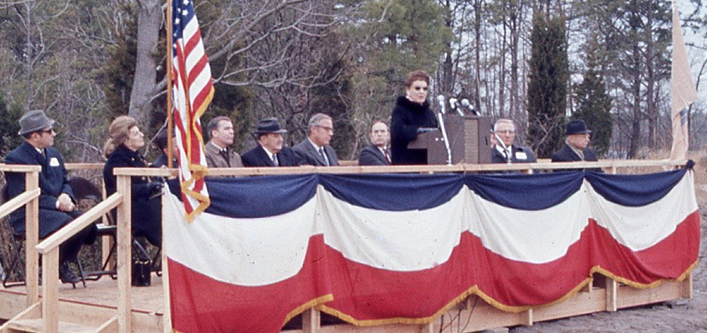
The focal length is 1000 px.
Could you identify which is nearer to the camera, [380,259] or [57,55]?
[380,259]

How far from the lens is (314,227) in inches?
317

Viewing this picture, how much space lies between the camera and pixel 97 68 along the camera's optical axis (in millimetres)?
27203

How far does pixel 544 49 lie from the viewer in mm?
26438

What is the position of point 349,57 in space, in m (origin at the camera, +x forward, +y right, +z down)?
(25.38, -0.09, -2.77)

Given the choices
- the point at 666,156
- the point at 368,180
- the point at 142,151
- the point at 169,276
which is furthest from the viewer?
the point at 666,156

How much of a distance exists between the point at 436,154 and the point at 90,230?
321 cm

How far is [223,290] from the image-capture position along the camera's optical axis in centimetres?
739

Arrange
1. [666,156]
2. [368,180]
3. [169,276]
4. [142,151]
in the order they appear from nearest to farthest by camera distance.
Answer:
[169,276]
[368,180]
[142,151]
[666,156]

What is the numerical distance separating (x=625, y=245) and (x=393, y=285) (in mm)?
3515

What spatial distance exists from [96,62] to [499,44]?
56.5ft

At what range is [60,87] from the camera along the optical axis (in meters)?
27.2

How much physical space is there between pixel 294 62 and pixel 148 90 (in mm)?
5918

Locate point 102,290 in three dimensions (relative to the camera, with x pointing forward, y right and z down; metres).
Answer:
(9.05, -2.26, 1.12)

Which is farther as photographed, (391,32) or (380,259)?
(391,32)

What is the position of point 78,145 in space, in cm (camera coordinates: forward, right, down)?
(2612, -715, -55)

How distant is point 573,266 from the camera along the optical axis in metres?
10.4

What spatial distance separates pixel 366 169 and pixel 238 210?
4.84 ft

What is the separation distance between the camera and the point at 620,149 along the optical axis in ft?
129

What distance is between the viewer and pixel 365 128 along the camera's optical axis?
24953mm

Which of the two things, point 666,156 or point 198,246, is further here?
point 666,156

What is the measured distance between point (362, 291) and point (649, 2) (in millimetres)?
35018

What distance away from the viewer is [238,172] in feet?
24.8
